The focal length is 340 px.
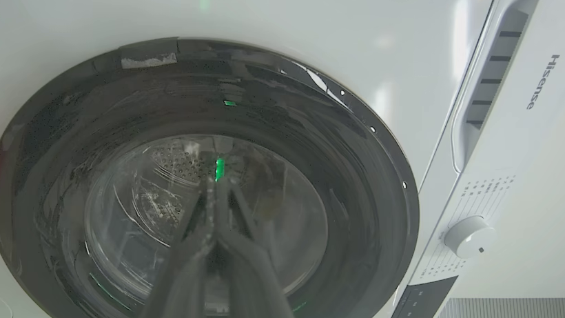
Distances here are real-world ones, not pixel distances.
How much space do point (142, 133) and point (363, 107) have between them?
205 millimetres

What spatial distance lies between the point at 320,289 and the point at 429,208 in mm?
169

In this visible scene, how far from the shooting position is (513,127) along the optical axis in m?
0.41

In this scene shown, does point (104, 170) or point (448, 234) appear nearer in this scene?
point (104, 170)

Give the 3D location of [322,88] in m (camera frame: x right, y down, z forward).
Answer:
(0.032, -0.060, 0.300)

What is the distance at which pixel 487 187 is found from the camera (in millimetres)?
454

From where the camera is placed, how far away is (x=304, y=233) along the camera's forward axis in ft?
1.40

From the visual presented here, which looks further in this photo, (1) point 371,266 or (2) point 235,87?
(1) point 371,266

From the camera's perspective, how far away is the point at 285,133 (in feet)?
1.07

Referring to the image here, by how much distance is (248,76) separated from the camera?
0.29 m

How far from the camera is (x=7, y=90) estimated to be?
0.30 metres

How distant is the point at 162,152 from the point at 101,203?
0.307 ft

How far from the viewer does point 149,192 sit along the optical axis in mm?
421

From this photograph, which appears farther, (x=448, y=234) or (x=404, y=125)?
(x=448, y=234)

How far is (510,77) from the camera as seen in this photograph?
0.37 metres

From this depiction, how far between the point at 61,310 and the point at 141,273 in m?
0.11

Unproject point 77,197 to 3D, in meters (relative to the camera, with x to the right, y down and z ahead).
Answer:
(-0.224, 0.042, 0.341)

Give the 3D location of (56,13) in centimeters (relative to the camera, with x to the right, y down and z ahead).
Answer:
(-20.1, -13.2, 27.5)

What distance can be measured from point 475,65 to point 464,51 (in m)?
0.02

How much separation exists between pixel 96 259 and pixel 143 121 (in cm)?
22.0

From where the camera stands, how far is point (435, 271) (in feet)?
1.73
